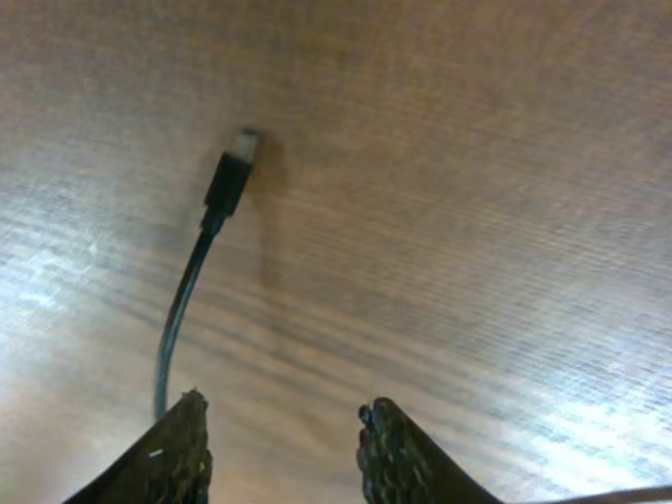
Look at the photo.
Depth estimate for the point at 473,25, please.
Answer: 117 mm.
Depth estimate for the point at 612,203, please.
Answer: 125 mm.
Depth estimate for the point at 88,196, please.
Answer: 162 mm.
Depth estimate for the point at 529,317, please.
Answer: 142 mm.
